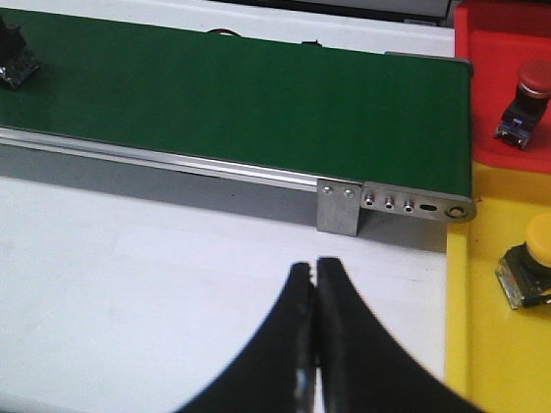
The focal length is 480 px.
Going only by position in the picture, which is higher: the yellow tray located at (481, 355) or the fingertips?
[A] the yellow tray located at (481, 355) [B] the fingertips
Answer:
[B] the fingertips
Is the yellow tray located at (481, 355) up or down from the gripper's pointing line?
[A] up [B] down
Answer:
[B] down
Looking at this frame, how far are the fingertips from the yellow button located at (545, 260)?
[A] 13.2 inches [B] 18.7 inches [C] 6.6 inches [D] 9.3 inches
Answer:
[D] 9.3 inches
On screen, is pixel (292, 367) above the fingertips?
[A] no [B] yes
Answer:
[A] no
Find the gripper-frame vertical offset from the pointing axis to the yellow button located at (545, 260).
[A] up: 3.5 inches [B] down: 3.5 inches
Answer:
[B] down: 3.5 inches
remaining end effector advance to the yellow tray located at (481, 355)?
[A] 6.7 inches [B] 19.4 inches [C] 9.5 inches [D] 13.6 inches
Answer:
[A] 6.7 inches
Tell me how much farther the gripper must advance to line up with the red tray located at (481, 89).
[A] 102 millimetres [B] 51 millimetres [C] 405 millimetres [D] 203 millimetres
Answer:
[C] 405 millimetres
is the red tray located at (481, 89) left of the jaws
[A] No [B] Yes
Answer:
[A] No
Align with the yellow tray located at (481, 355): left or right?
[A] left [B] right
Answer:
[B] right
